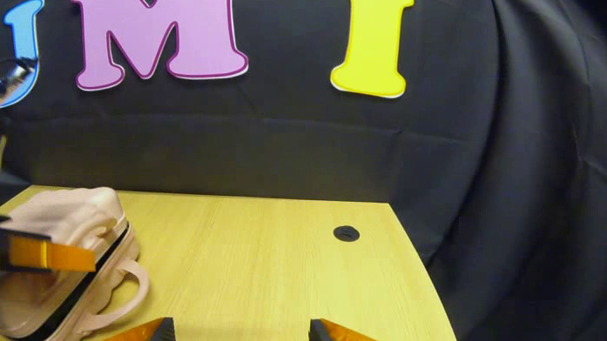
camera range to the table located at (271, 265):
460 millimetres
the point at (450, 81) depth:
571 millimetres
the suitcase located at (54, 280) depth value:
206 millimetres
